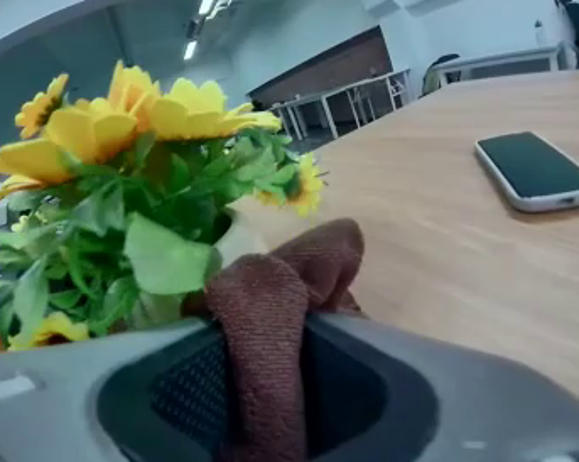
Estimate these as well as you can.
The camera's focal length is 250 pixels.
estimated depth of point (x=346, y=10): 2690 mm
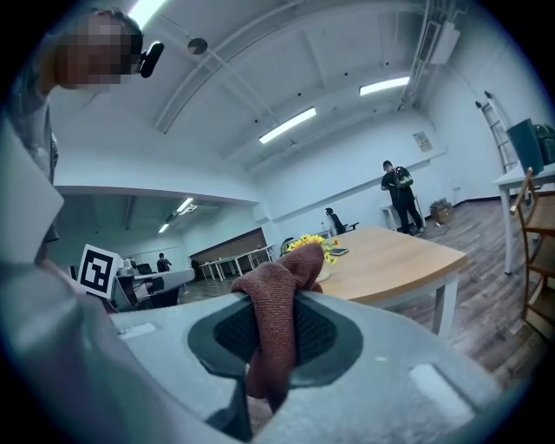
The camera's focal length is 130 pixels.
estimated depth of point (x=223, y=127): 2239 mm
